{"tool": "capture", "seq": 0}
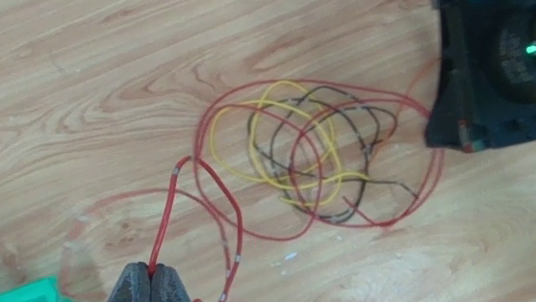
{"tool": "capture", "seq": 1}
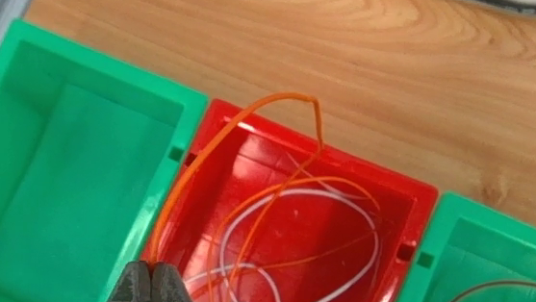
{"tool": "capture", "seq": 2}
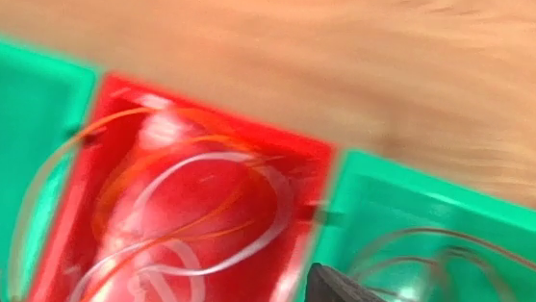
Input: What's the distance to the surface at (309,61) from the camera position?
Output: Approximately 39.5 cm.
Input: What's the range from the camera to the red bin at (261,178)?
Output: Approximately 37.6 cm.
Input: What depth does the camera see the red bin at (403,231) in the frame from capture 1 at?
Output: Approximately 31.1 cm.
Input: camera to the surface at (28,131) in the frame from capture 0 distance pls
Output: Approximately 47.2 cm.
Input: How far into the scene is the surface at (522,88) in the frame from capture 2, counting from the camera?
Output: Approximately 40.6 cm.
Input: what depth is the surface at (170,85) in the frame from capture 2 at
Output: Approximately 38.5 cm.
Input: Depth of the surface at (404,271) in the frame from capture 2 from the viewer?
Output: Approximately 37.9 cm.
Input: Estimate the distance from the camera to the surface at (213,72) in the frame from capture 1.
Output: Approximately 41.0 cm.
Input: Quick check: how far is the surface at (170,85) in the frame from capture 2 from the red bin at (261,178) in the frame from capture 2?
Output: Approximately 8.0 cm.
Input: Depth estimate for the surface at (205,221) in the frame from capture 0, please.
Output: Approximately 46.7 cm.
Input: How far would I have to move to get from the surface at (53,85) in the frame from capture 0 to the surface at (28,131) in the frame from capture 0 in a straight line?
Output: Approximately 4.2 cm.
